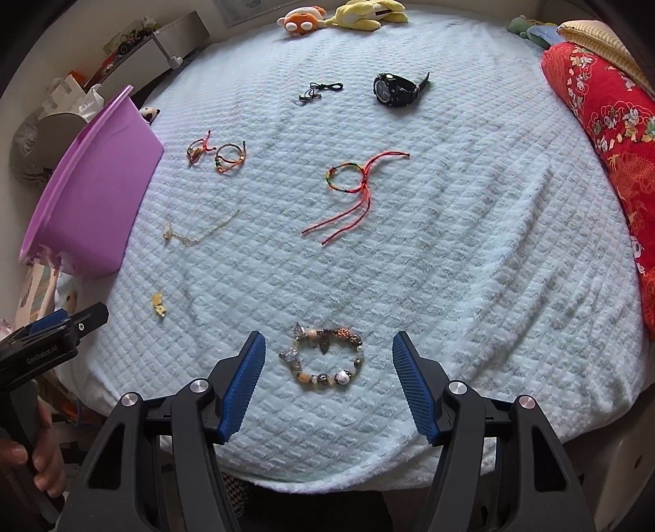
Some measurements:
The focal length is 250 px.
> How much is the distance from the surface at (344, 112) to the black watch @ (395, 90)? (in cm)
8.7
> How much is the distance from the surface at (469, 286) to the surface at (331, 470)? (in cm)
22.0
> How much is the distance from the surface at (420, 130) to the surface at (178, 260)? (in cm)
37.0
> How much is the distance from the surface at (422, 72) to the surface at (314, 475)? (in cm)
63.9
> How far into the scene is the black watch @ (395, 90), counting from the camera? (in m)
0.287
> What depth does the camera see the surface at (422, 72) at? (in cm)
33.7
